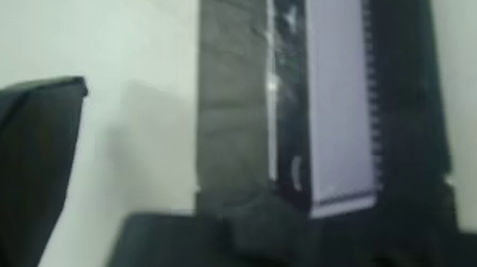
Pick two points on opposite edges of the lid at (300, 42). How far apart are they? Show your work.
Real span ≈ 5.3 cm
Edges: (200, 46), (432, 39)
Span in the image = sqrt((432 - 200)^2 + (46 - 39)^2) = 232 px
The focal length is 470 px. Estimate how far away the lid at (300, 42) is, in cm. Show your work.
Distance = focal length * real span / span in the image = 470 * 5.3 / 232 = 10.7 cm
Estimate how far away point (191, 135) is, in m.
0.128
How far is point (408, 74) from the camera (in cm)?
10.5
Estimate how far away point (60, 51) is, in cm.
13.6
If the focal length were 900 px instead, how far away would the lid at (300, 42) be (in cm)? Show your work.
Distance = focal length * real span / span in the image = 900 * 5.3 / 232 = 20.6 cm
